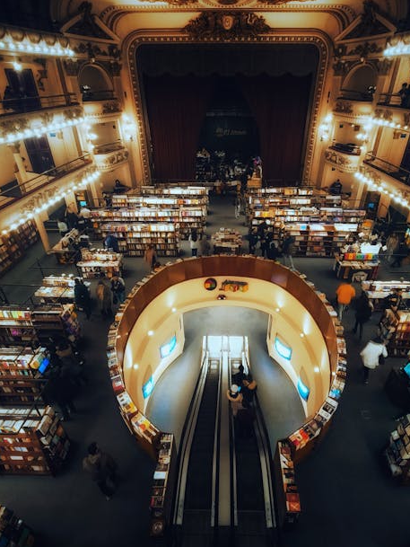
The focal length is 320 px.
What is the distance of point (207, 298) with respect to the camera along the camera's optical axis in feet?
38.2

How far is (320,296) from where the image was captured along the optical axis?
27.8ft

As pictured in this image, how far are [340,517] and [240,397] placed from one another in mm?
3343

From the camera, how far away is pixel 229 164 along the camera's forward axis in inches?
791

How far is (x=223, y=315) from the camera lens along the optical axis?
13.3 metres

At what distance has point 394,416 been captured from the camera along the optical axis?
6.95 meters

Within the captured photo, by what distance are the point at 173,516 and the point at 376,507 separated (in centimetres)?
365

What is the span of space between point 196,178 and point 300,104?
7.08m

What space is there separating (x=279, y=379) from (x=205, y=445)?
13.3 ft

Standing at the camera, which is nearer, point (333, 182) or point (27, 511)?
point (27, 511)

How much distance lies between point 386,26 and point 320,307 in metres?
12.3

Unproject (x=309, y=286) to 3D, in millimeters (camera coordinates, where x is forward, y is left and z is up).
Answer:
(9023, -3008, -393)

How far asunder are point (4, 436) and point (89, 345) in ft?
11.0

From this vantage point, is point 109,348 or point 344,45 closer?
point 109,348

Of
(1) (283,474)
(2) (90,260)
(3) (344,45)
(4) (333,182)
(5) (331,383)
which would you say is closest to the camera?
(1) (283,474)

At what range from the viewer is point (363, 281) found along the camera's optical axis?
34.0 ft

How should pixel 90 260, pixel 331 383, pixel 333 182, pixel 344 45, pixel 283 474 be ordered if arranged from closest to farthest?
pixel 283 474 → pixel 331 383 → pixel 90 260 → pixel 344 45 → pixel 333 182

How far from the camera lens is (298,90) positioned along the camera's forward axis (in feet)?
55.5

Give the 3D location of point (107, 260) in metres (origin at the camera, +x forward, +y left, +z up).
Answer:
(11.66, 3.48, 0.47)

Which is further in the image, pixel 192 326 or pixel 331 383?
pixel 192 326

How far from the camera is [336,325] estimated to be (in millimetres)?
7457

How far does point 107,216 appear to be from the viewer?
1342 cm

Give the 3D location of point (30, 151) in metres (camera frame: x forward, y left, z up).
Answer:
(15.23, 8.01, 5.60)
